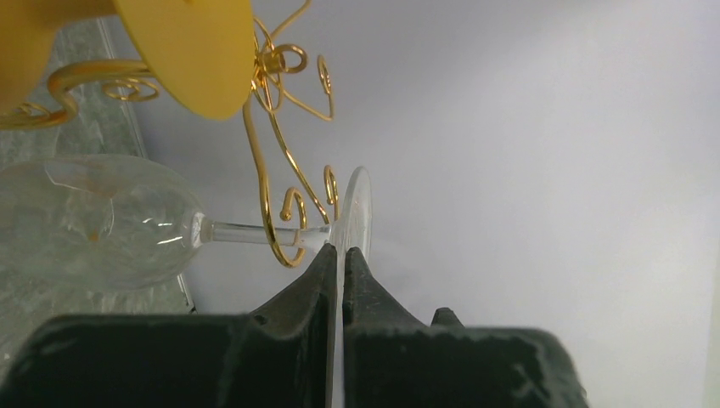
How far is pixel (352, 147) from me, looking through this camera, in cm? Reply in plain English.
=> The distance between the lens and pixel (352, 147) is 57.2 cm.
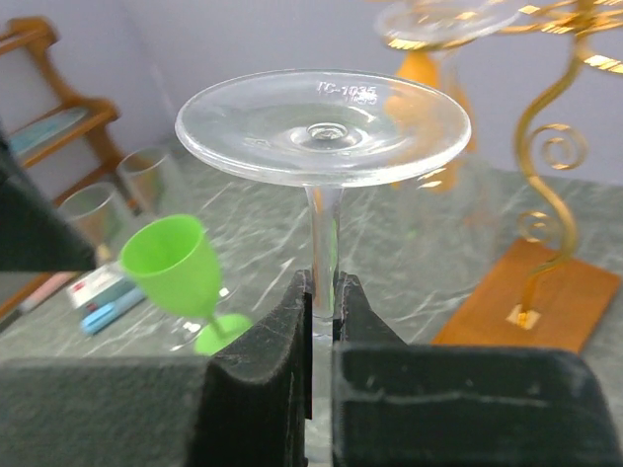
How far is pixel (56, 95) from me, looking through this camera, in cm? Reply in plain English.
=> The distance between the lens and pixel (56, 95) is 81.0 cm.
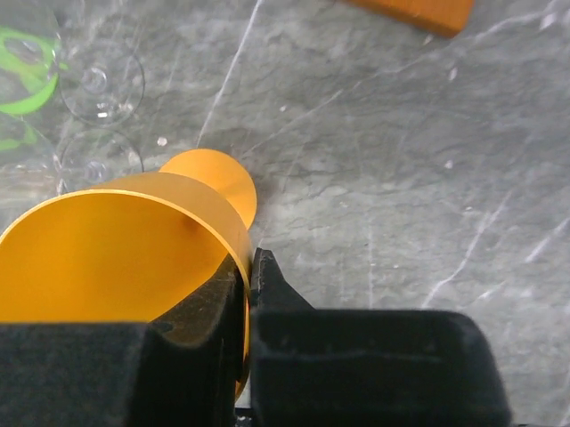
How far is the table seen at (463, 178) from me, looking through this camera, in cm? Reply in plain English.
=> The distance between the lens and the table seen at (463, 178) is 30.1 cm.
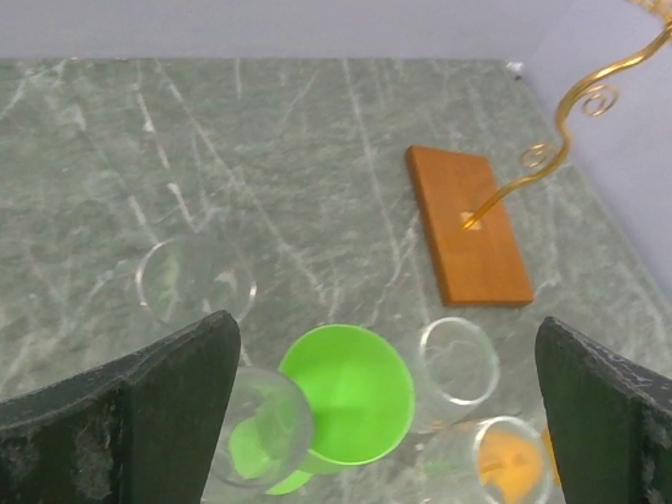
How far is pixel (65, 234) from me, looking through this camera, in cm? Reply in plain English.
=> The distance between the lens and pixel (65, 234) is 47.1 cm.
